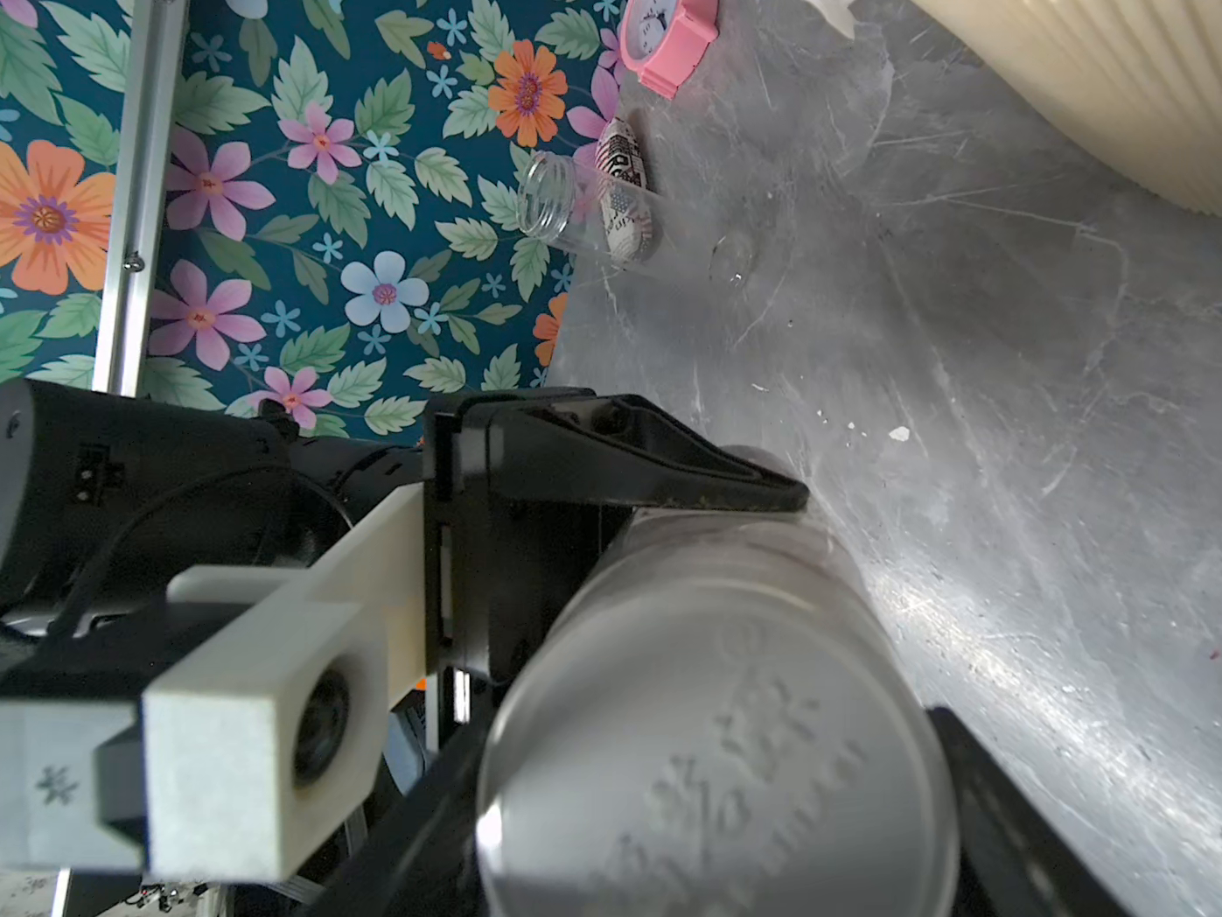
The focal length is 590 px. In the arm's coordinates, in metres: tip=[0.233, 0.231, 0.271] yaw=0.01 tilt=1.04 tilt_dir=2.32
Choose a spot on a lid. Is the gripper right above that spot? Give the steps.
Lid: at (717, 794)
Spot straight below the gripper: (698, 741)
Offset right in the image ≈ 0.019 m
Offset up in the image ≈ 0.001 m
Image right, in the arm's axes = (cos(yaw), sin(yaw)) = (cos(0.01), sin(0.01)) = (1.000, 0.010)
Image up, in the arm's axes = (-sin(yaw), cos(yaw)) = (-0.010, 1.000)
Move = offset right × image right + offset up × image up = 0.019 × (1.000, 0.010) + 0.001 × (-0.010, 1.000) = (0.019, 0.001) m
New position = tip + move = (0.233, 0.231) + (0.019, 0.001) = (0.252, 0.232) m
Length of the move = √(0.019² + 0.001²) = 0.019 m
Lined up (within 0.02 m)? 0.019 < 0.02, so yes
